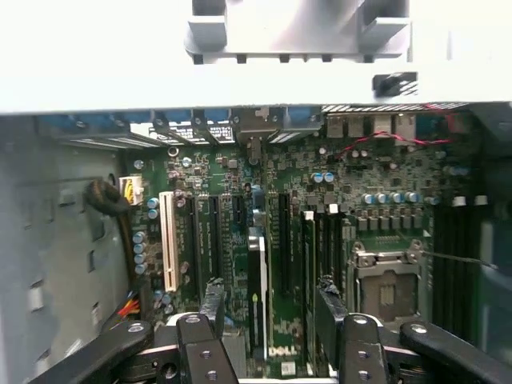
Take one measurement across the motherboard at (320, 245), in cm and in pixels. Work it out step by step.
Real size ≈ 27.4 cm
Edge pixels: (137, 273), (435, 229)
Apparent size = √((435 − 137)² + (273 − 229)²) = 301 px
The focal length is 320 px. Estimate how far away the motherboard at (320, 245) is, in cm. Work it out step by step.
Distance from the camera = focal length × real size / apparent size = 320 × 27.4 / 301 = 29.1 cm
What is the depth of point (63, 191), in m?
0.190
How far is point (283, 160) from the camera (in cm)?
27.9
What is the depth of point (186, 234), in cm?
28.1
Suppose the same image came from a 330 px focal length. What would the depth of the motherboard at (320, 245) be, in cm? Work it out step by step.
Distance from the camera = focal length × real size / apparent size = 330 × 27.4 / 301 = 30.0 cm
